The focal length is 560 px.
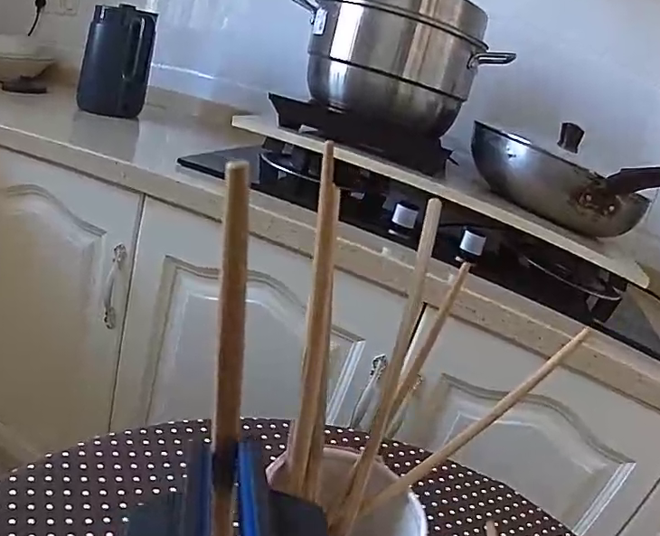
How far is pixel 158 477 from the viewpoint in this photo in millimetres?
343

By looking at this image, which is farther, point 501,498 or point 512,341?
point 512,341

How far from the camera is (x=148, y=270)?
75.9 centimetres

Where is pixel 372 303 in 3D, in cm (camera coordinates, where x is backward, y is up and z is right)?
(-67.3, -4.2, 5.1)

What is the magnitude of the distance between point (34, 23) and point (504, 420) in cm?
154.8

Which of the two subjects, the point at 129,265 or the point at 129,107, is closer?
the point at 129,265

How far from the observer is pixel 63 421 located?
0.914m

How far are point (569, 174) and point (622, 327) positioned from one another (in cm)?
22.0

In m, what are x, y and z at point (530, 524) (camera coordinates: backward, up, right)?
(-0.413, -0.207, 0.178)

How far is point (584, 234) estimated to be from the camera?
76.6cm

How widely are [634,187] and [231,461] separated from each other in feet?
2.214

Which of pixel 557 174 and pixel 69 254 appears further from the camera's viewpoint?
pixel 69 254

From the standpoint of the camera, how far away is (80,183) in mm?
751

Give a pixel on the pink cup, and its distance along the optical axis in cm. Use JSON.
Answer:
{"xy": [381, 525], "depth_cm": 25.4}

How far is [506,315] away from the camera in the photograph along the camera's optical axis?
0.621 metres

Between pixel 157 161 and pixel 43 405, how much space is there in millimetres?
527

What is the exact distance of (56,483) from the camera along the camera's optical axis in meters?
0.302

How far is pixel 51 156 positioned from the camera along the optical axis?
2.460 feet
